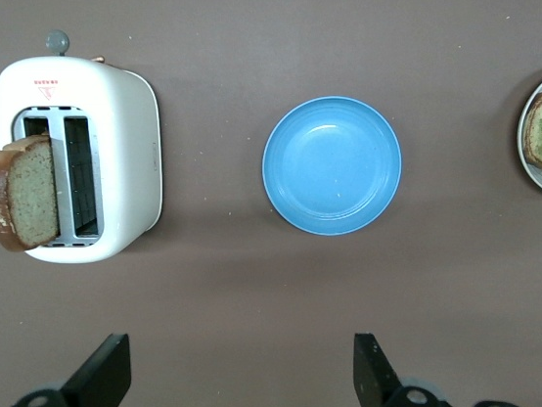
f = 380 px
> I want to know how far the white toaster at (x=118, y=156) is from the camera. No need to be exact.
Seen from the camera, the white toaster at (x=118, y=156) lies at a depth of 40 cm.
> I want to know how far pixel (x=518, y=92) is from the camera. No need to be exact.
Seen from the camera, pixel (x=518, y=92) lies at a depth of 55 cm.
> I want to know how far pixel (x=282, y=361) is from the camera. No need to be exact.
Seen from the camera, pixel (x=282, y=361) lies at a depth of 62 cm.
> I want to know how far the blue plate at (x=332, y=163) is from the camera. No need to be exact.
Seen from the camera, the blue plate at (x=332, y=163) lies at a depth of 55 cm.
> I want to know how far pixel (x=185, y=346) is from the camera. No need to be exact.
Seen from the camera, pixel (x=185, y=346) lies at a depth of 61 cm.
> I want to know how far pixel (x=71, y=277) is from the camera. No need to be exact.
Seen from the camera, pixel (x=71, y=277) lies at a depth of 58 cm.
